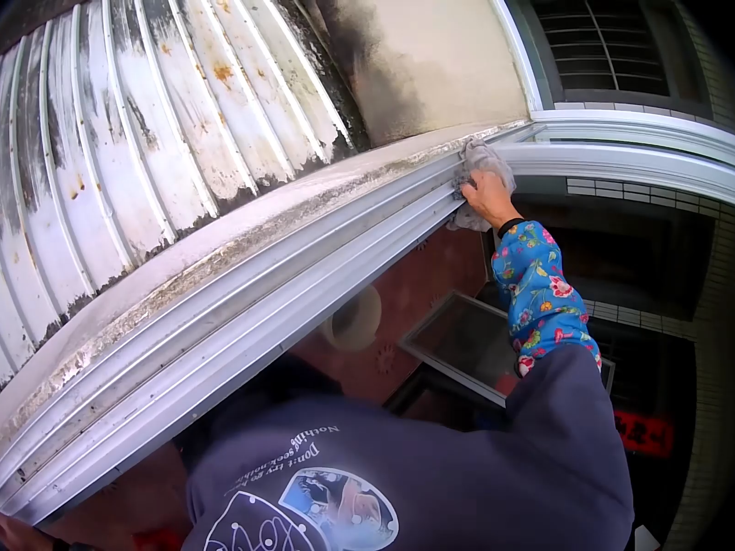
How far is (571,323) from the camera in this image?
26.0cm

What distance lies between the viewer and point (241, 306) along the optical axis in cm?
27.3

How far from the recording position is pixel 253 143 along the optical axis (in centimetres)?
124.0

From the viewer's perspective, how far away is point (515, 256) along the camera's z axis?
36.2 cm

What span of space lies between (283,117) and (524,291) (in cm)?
148.0

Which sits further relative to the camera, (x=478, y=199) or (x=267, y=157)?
(x=267, y=157)

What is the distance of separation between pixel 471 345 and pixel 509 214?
128.2 centimetres

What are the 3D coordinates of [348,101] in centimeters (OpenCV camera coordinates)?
(-9.9, -108.1, 152.8)

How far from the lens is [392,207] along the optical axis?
15.88 inches

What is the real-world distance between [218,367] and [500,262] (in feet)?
1.25

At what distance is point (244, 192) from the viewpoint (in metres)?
1.24

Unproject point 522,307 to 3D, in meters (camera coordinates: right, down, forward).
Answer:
(0.198, 0.040, 0.322)

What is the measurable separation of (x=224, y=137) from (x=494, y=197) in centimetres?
129.5

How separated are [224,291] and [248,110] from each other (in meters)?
1.36

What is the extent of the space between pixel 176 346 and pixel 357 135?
1.67 metres

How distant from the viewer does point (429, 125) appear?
4.164ft

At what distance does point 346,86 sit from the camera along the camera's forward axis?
147.8 centimetres

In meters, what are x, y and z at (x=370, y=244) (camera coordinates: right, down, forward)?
(0.004, -0.042, 0.380)

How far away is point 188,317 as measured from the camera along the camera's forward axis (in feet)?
0.78
